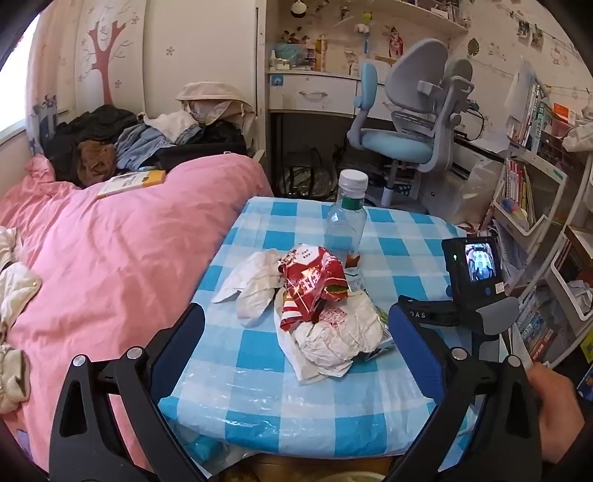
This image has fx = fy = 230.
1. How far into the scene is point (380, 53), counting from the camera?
108.2 cm
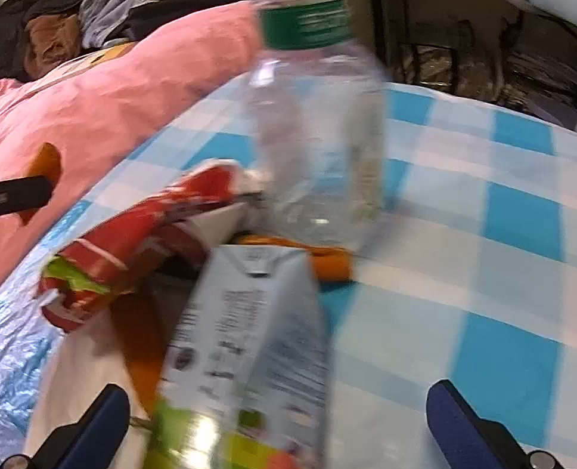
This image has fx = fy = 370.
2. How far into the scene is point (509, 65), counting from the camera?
95.1 cm
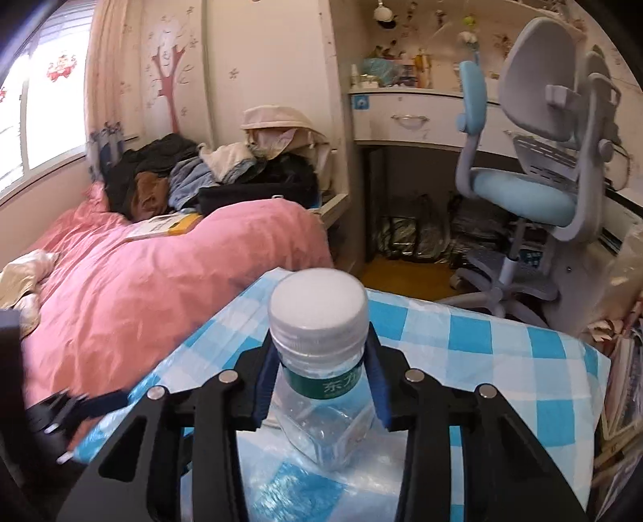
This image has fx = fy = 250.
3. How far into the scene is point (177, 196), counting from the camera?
75.6 cm
